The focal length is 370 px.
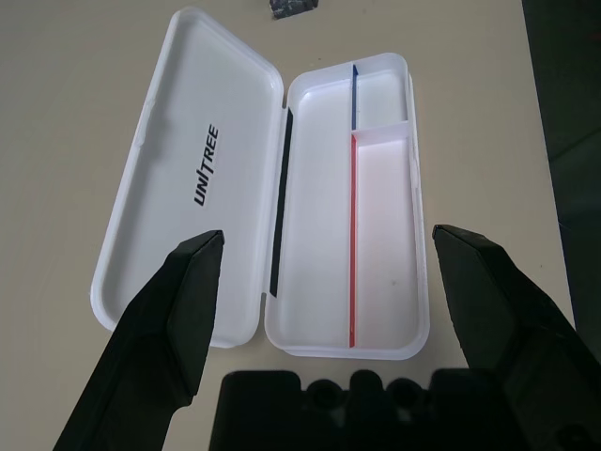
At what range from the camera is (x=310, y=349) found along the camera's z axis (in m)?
0.197

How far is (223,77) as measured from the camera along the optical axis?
242 millimetres

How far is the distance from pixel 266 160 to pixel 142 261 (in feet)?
0.362

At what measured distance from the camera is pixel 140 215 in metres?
0.179

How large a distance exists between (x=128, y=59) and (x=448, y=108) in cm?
33.2

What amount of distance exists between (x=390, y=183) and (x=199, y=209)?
11.5 centimetres

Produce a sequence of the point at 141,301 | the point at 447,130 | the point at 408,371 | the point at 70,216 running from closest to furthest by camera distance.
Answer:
the point at 141,301 → the point at 408,371 → the point at 447,130 → the point at 70,216

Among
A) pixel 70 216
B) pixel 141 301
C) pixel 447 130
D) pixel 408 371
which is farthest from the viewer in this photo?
pixel 70 216

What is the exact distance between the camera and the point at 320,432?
0.056m

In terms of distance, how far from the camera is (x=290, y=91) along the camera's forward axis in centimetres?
27.9

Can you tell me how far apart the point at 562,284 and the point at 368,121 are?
0.149 metres

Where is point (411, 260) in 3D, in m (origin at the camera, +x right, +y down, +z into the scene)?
(0.062, 0.019, 0.204)

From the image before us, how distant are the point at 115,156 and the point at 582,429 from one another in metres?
0.355

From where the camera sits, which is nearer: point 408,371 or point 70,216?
point 408,371

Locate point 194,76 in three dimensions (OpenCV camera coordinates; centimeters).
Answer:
(-6.4, -9.1, 22.5)

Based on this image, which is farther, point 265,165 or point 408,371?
point 265,165

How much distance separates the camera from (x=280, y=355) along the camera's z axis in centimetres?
20.4

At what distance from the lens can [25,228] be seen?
32.9 cm

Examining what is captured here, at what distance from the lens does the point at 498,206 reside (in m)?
0.205

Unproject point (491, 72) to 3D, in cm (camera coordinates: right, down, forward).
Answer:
(12.6, -10.1, 24.1)

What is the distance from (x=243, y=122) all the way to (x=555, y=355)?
217mm

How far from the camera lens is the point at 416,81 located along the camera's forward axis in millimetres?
258

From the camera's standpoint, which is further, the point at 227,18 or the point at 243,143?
the point at 227,18
